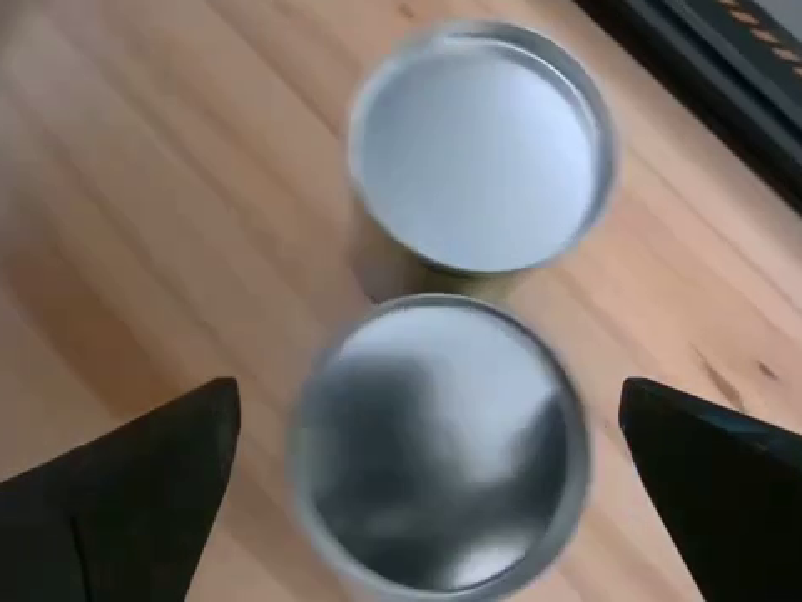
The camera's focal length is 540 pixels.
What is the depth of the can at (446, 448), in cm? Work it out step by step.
Actual span ~ 6.7 cm
Opposite edges: (289, 448), (588, 448)
Span in pixels = 588 - 289 = 299 px
Depth = focal length * actual span / span in pixels = 540 * 6.7 / 299 = 12.1 cm
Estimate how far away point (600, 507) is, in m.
0.214
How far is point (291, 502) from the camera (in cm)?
20.9
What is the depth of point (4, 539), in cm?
4.9
